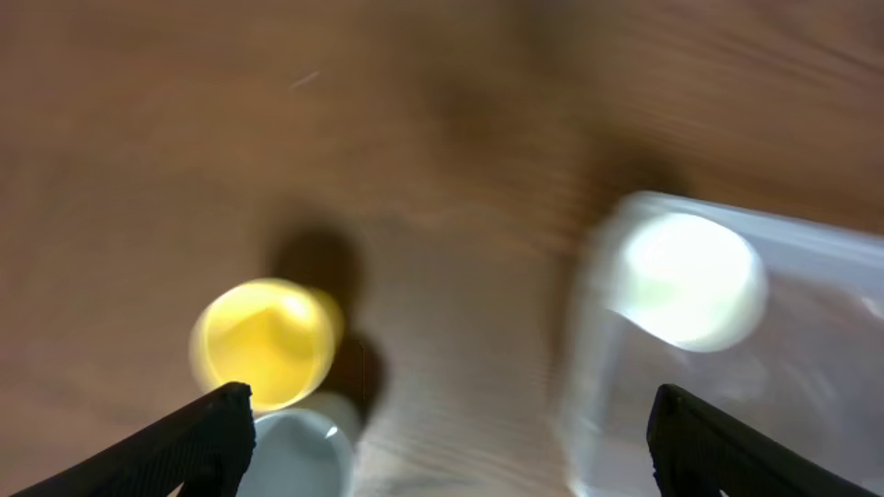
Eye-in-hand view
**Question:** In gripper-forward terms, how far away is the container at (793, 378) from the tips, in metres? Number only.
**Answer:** 0.199

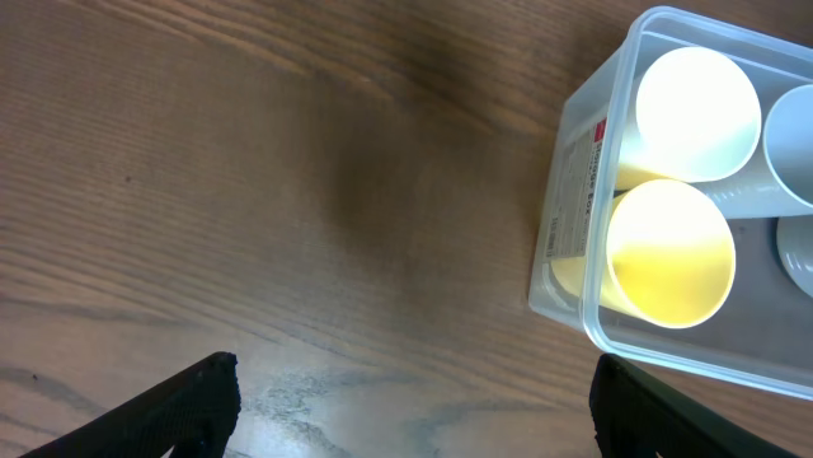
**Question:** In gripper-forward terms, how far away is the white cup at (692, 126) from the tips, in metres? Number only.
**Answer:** 0.159

